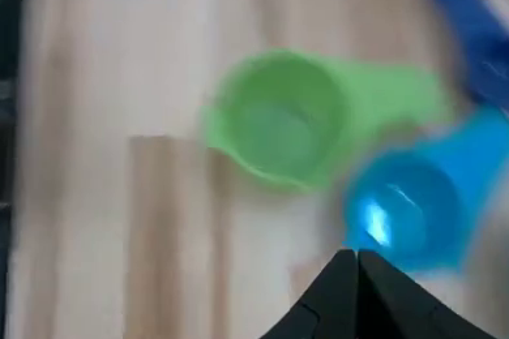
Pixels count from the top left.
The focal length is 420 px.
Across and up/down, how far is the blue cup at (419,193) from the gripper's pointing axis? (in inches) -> Go 1.9 inches right and 1.1 inches down.
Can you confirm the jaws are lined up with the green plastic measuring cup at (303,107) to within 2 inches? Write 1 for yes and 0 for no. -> 1
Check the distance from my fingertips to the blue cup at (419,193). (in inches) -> It's 5.7 inches.
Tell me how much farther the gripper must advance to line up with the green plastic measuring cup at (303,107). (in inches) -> 6.2 inches forward.
